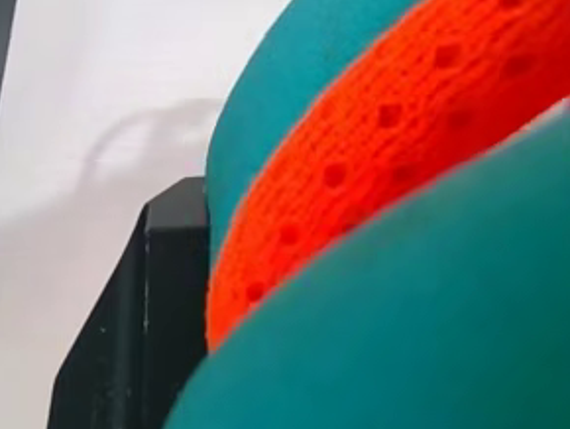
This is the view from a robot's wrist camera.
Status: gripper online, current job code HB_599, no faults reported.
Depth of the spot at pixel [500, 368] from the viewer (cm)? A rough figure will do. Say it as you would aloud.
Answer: Six centimetres.
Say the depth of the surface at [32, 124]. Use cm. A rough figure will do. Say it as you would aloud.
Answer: Thirty-four centimetres.
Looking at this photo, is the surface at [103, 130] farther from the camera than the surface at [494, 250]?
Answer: Yes.
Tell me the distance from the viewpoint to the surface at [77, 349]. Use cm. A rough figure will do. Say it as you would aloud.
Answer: Seven centimetres.
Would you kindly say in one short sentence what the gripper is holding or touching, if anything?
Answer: It appears to be holding a bright orange item with small holes between its teal fingers.
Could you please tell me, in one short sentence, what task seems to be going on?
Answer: The robot seems to be picking up or handling a piece of fabric.
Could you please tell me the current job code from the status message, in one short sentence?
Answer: The current job code is HB_599.
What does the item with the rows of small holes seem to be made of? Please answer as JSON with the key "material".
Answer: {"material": "knitted or mesh fabric"}
